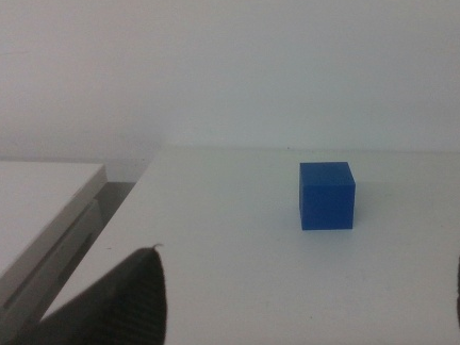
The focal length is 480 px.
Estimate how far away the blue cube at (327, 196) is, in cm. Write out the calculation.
Actual size ~ 6.6 cm
Edges: (327, 162), (327, 229)
Size in the image = 229 - 162 = 67 px
Depth = focal length * actual size / size in the image = 480 * 6.6 / 67 = 47.3 cm
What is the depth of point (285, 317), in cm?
36.5
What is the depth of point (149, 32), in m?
0.576
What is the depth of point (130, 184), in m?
0.661
